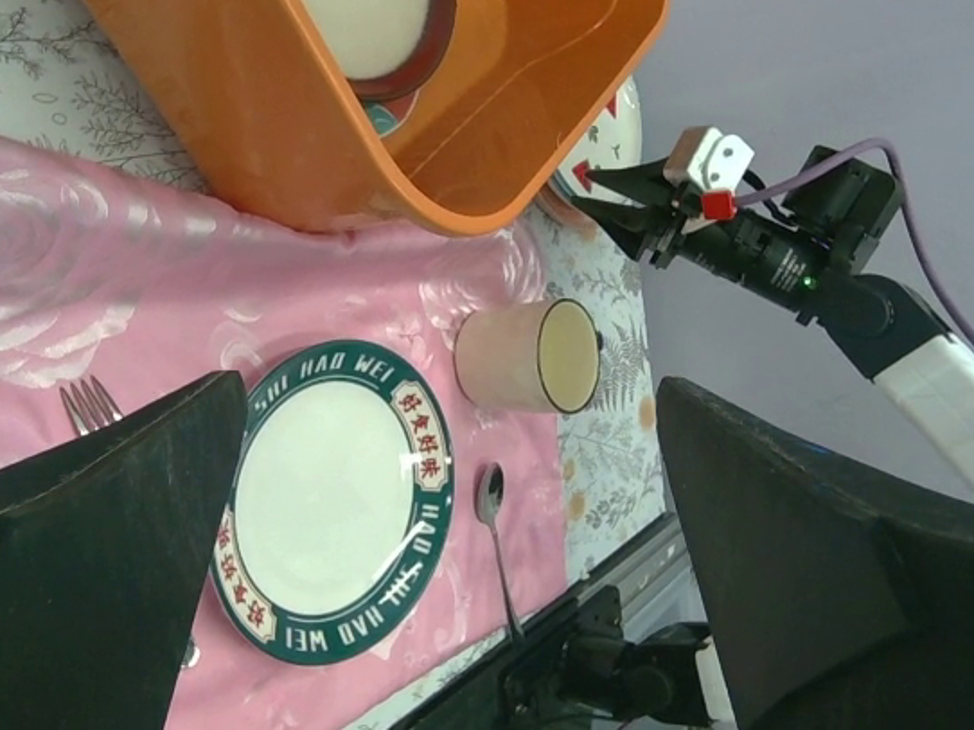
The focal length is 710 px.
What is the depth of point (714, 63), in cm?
79.3
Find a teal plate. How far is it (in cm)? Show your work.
Pixel: (338, 513)
Edges: (302, 663), (376, 346)
Apparent size = sqrt((376 - 302)**2 + (663 - 346)**2) = 326 px
Actual size ~ 19.8 cm
Distance = focal length * actual size / apparent size = 710 * 19.8 / 326 = 43.1 cm
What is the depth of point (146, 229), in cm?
34.4
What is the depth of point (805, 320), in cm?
52.5
